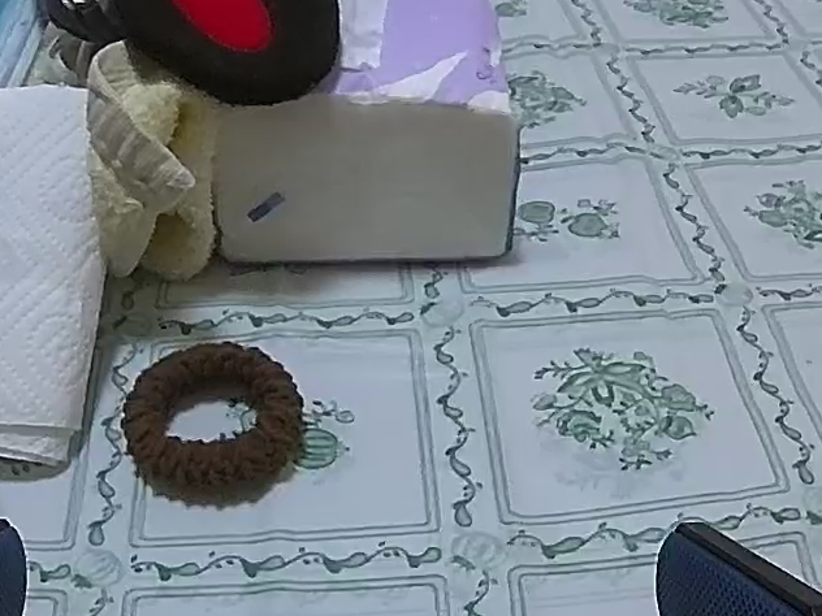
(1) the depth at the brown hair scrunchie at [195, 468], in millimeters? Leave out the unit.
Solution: 259
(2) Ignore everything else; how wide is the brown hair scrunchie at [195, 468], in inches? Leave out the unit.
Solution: 2.0
